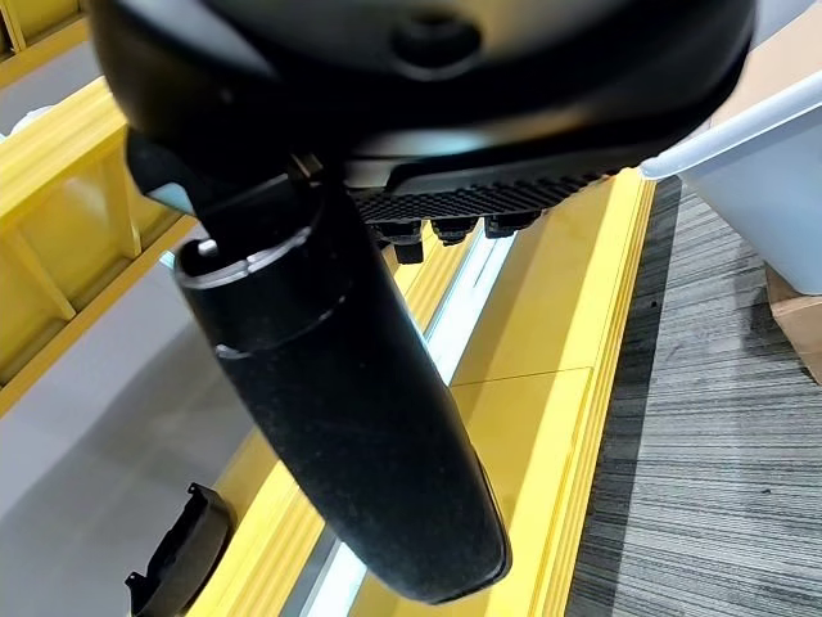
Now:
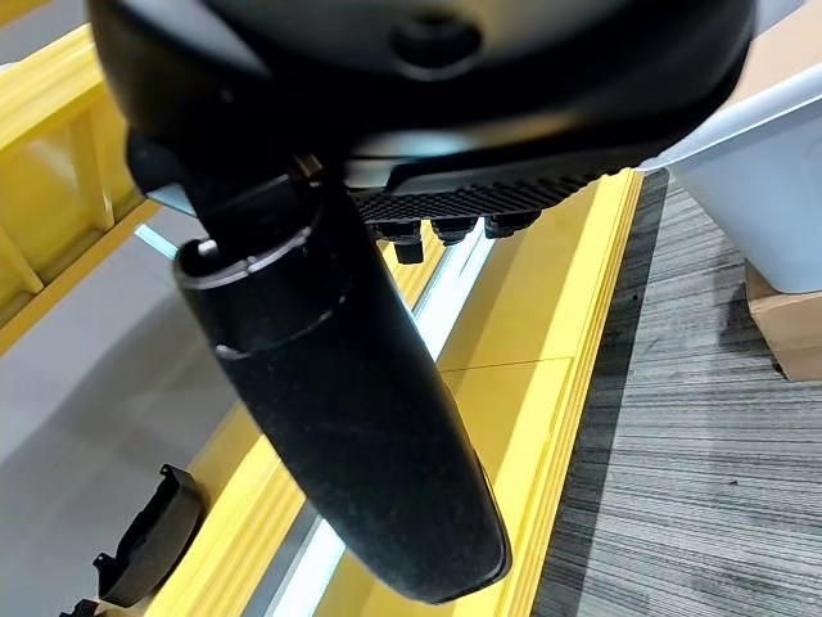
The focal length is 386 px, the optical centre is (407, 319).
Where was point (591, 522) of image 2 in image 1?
[619, 535]
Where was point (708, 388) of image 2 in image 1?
[734, 394]
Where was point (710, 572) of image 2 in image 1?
[746, 585]
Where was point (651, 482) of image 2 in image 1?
[680, 493]
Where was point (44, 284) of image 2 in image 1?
[76, 311]
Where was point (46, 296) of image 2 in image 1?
[78, 322]
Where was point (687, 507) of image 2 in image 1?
[719, 517]
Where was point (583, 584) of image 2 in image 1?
[614, 600]
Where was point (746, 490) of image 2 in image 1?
[780, 498]
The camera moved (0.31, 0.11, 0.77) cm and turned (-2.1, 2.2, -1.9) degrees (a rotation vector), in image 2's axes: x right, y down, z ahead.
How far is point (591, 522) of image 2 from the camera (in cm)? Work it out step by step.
In image 1: (619, 535)
Lens distortion: small
With the camera's turn undone = (619, 535) rotated by (2.1, -2.2, 1.9) degrees = (590, 519)
Shift in y = 519 - 522 = -3 px, too small to triangulate
Depth by eye: about 68.8 cm
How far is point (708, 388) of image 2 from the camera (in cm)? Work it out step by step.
In image 1: (734, 394)
Lens distortion: small
With the camera's turn undone = (734, 394) rotated by (2.1, -2.2, 1.9) degrees = (705, 387)
Shift in x = 705 - 708 = -3 px, too small to triangulate
Depth by eye: about 68.7 cm
